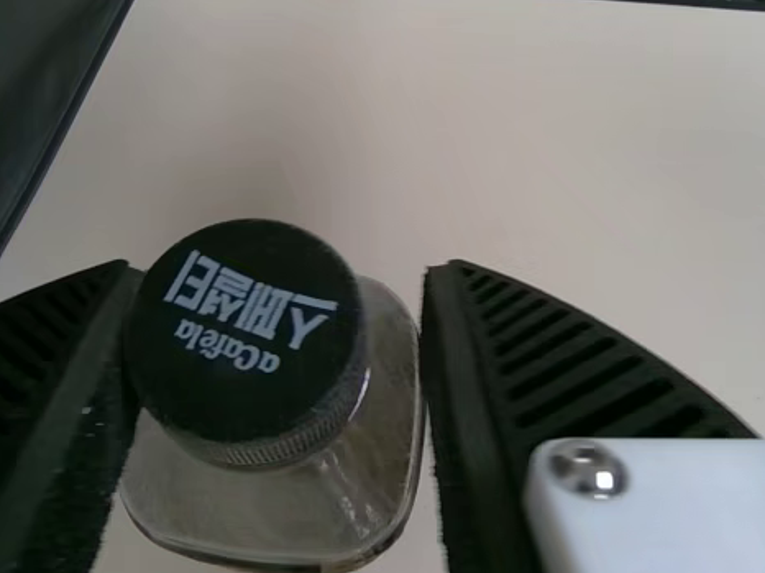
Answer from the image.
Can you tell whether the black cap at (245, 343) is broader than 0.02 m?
Yep.
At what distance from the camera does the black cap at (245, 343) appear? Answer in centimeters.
10.0 cm, roughly.
